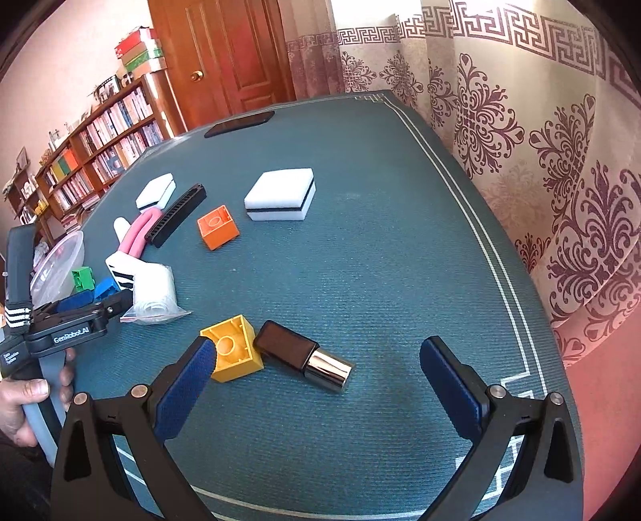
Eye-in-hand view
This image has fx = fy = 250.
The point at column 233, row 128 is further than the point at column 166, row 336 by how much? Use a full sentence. Behind the point at column 166, row 336, at a greater camera distance, sits the point at column 233, row 128, by 29.2cm.
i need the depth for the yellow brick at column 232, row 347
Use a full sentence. Seen from the camera, the yellow brick at column 232, row 347 lies at a depth of 13.7cm.
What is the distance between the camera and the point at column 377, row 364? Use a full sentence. The z-distance from the camera to the point at column 377, row 364 is 13.3cm.
